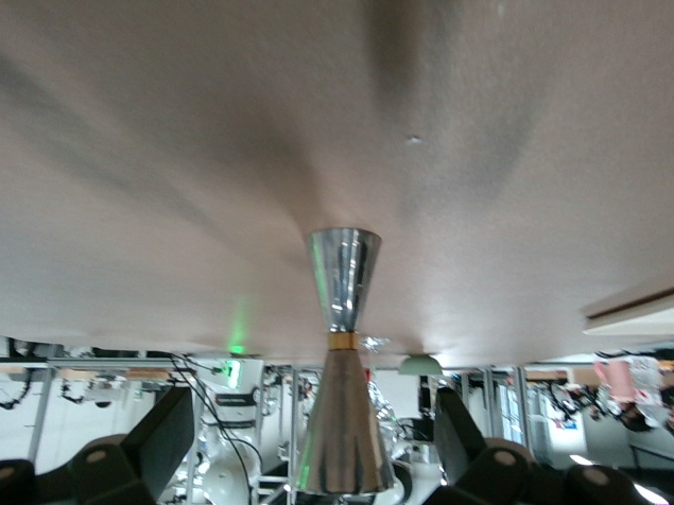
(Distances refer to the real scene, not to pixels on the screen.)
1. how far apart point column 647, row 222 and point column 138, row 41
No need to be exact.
212 mm.
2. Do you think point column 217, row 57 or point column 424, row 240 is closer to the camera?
Point column 217, row 57.
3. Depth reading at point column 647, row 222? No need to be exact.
186 mm.
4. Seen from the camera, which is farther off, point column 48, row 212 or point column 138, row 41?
Point column 48, row 212.
